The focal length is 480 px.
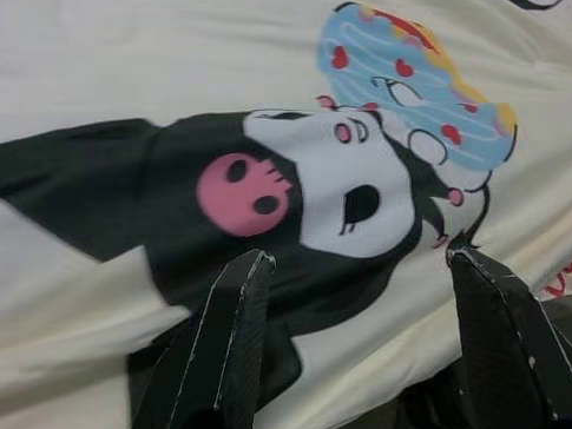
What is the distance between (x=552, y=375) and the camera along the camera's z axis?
0.069 meters

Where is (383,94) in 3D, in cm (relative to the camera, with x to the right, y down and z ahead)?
(5.5, -6.7, 26.8)

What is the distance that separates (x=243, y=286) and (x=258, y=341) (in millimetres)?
15

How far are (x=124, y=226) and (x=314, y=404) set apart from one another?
96 mm

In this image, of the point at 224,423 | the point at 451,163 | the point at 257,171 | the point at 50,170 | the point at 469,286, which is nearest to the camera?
the point at 224,423

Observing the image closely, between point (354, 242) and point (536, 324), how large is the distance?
12.0cm

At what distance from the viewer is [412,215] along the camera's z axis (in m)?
0.213

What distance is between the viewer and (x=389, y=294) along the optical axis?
8.06 inches

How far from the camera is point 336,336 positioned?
0.190m

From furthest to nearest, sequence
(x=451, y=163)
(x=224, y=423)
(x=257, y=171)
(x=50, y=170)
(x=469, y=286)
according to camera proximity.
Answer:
1. (x=451, y=163)
2. (x=257, y=171)
3. (x=50, y=170)
4. (x=469, y=286)
5. (x=224, y=423)

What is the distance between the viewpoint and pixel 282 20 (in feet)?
0.909

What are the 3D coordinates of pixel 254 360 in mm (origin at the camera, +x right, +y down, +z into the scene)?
(-6, 28, 92)

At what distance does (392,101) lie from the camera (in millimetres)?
267

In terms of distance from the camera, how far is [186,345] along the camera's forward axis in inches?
3.11

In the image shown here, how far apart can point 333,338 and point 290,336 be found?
0.063 ft

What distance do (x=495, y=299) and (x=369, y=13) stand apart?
0.950 feet

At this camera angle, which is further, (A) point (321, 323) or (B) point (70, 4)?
(B) point (70, 4)

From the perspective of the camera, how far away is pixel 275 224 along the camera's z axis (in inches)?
7.06

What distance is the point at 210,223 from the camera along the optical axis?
6.53 inches

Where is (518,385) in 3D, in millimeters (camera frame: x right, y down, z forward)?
(36, 27, 73)

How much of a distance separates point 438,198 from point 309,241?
7.6 centimetres

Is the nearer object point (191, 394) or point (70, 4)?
point (191, 394)

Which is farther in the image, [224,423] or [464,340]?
[464,340]
